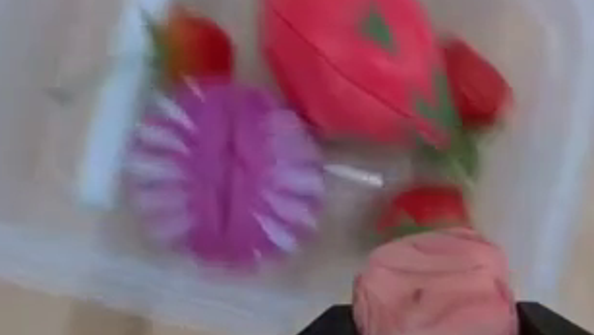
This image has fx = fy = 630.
What's the z-distance of pixel (155, 57) from the camera? In cm, please. Return JSON.

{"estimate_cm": 21.0}

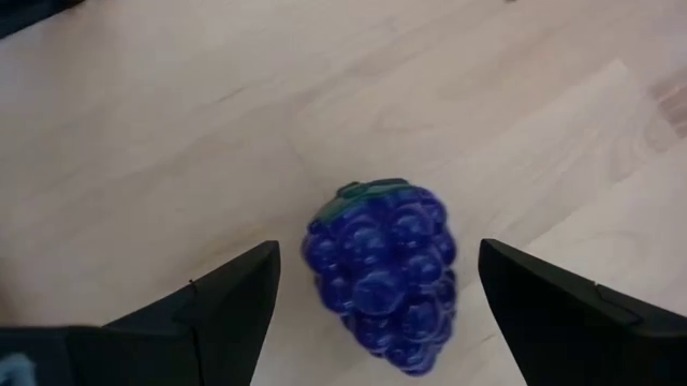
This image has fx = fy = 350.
What's the z-distance of pixel (538, 271) from the camera? In cm, please. Return JSON.

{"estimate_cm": 7.9}

